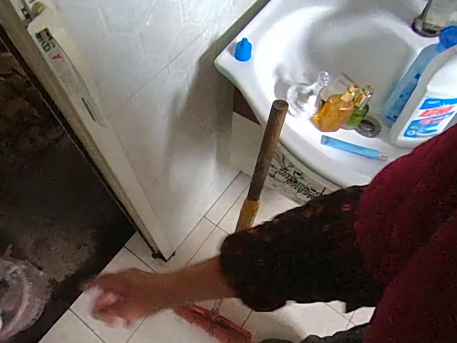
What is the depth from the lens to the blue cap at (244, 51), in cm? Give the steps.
Opposite edges: (243, 37), (243, 62)
Physical size across the line of sight ≈ 4.8 cm
Apparent size = 62 − 37 = 25 px
Focal length ≈ 320 px
Depth = focal length × physical size ÷ apparent size = 320 × 4.8 ÷ 25 = 61.4 cm
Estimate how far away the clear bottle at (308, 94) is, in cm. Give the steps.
Opposite edges: (323, 71), (300, 118)
Physical size across the line of sight ≈ 10.7 cm
Apparent size = √((323 − 300)² + (118 − 71)²) = 52 px
Depth = focal length × physical size ÷ apparent size = 320 × 10.7 ÷ 52 = 65.8 cm
